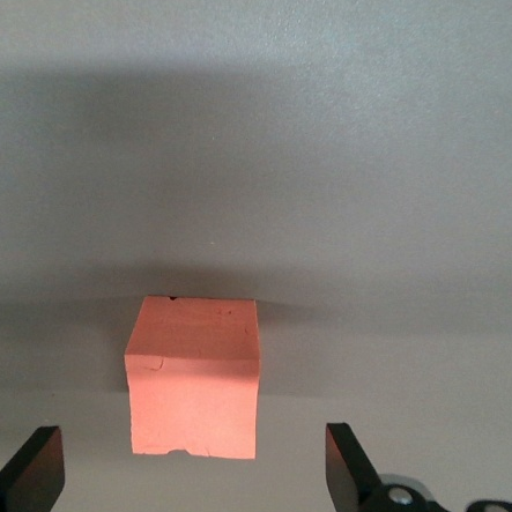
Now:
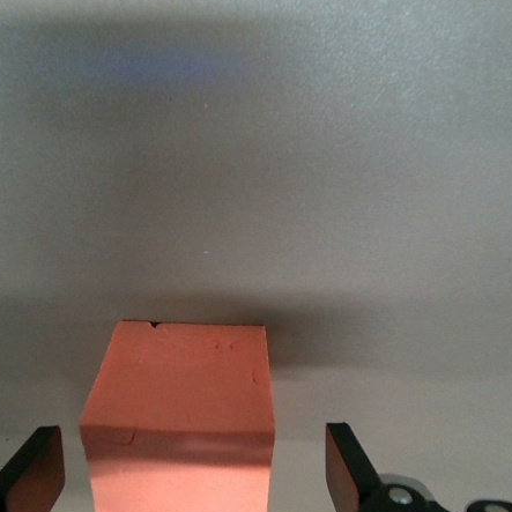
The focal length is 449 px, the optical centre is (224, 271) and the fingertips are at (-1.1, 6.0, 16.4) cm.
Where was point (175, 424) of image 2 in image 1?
[190, 356]
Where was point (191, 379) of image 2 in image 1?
[201, 332]
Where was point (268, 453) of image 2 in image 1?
[256, 377]
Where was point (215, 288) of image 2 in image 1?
[220, 270]
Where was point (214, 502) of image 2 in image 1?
[217, 417]
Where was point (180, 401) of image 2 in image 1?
[194, 344]
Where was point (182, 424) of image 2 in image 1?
[195, 356]
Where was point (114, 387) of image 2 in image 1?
[147, 335]
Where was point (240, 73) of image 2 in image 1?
[246, 106]
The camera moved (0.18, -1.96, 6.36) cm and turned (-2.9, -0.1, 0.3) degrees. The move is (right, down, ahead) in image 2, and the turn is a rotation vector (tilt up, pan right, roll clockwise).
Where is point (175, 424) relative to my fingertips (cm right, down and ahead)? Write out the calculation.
Same point in image 1: (190, 356)
Lens distortion: small
Without the rotation = (190, 356) rotated by (2.9, 0.1, -0.3) degrees = (191, 333)
Disparity in y = 333 - 424 = -91 px
Pixels from centre = 333 - 271 = 62 px
Depth = (focal length * move down - pixels from centre * move ahead) / disparity = (449 * (-1.96) - 62 * 6.36) / (-91) = (-880.04 - 394.32) / (-91) = -1274.36 / (-91) = 14.0 cm
Right of the camera = (x - centre x) * depth / focal length = (175 - 224) * 14.0 / 449 = -1.5 cm
Down from the camera = (y - centre y) * depth / focal length = (424 - 271) * 14.0 / 449 = 4.8 cm
Offset = (right, down, depth) - fingertips = (-1.5, 4.8, 14.0) - (-1.1, 6.0, 16.4) = (-0.4, -1.2, -2.4) cm
Between the fingers? maybe
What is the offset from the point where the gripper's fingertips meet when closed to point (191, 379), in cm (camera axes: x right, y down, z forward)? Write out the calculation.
Same point in image 1: (201, 332)
Lens distortion: small
Without the rotation = (201, 332) rotated by (2.9, 0.1, -0.3) degrees = (202, 309)
Disparity in y = 309 - 379 = -70 px
Pixels from centre = 309 - 271 = 38 px
Depth = (focal length * move down - pixels from centre * move ahead) / disparity = (449 * (-1.96) - 38 * 6.36) / (-70) = (-880.04 - 241.68) / (-70) = -1121.72 / (-70) = 16.0 cm
Right of the camera = (x - centre x) * depth / focal length = (191 - 224) * 16.0 / 449 = -1.2 cm
Down from the camera = (y - centre y) * depth / focal length = (379 - 271) * 16.0 / 449 = 3.8 cm
Offset = (right, down, depth) - fingertips = (-1.2, 3.8, 16.0) - (-1.1, 6.0, 16.4) = (-0.1, -2.2, -0.4) cm
Between the fingers? no
